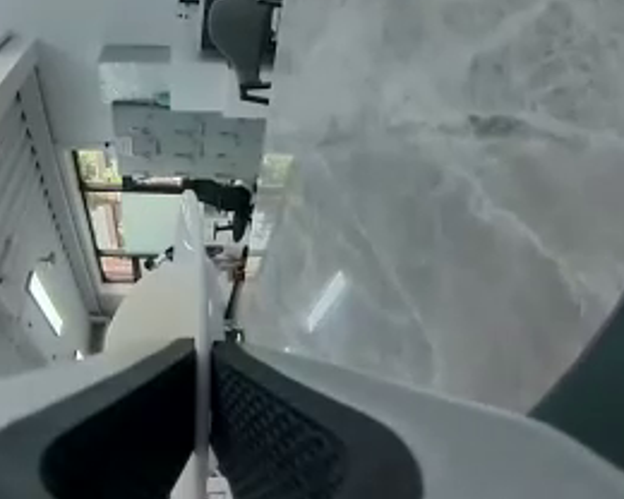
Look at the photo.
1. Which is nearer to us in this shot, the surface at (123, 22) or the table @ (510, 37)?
the table @ (510, 37)
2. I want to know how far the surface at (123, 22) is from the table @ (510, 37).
3.43 m
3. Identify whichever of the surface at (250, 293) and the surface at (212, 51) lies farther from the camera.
the surface at (212, 51)
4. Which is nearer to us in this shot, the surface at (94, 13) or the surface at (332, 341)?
the surface at (332, 341)
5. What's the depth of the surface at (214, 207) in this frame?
4.25 m
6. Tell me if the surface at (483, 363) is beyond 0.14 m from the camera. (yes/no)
yes
